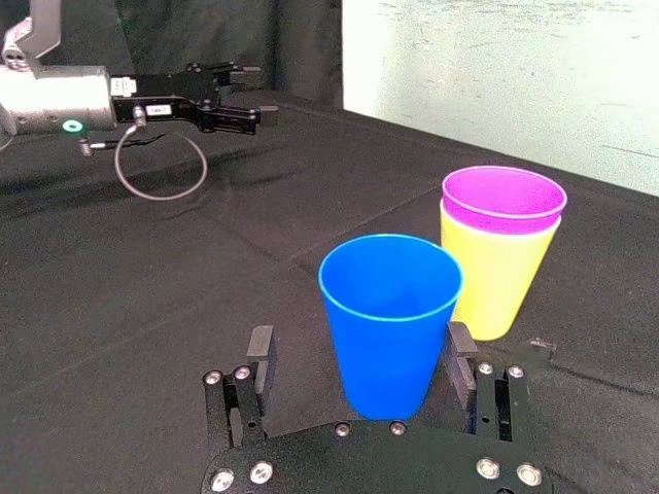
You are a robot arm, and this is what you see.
- Estimate the distance between the camera and the spot at pixel (420,148).
A) 41 inches
B) 81 inches
C) 21 inches
D) 11 inches
- C
- At what distance from the camera does the spot at pixel (393,327) appear?
A) 6 inches
B) 12 inches
- A
- Estimate the distance that separates the spot at pixel (358,23) and the spot at pixel (179,144).
A) 24 inches
B) 39 inches
- A
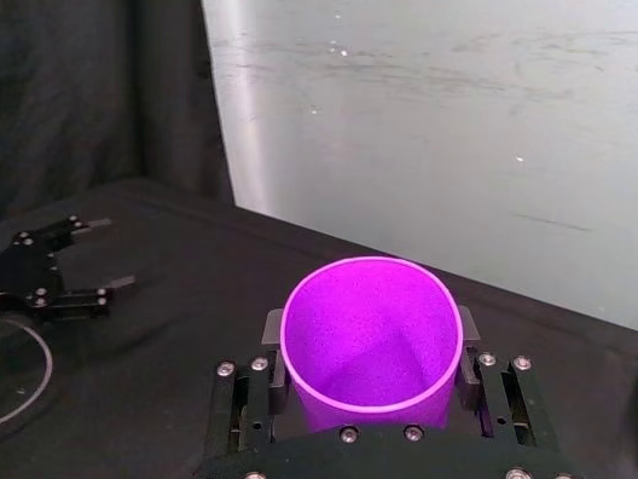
- Estimate the distance between the camera and the spot at pixel (383,167).
A) 33 inches
B) 119 inches
C) 63 inches
- A
- At what distance from the camera does the spot at pixel (88,391) appear?
A) 16 inches
B) 79 inches
C) 36 inches
D) 172 inches
- A
- Estimate the distance that separates the spot at pixel (383,167) and the spot at pixel (349,361).
A) 58 inches
B) 26 inches
- B
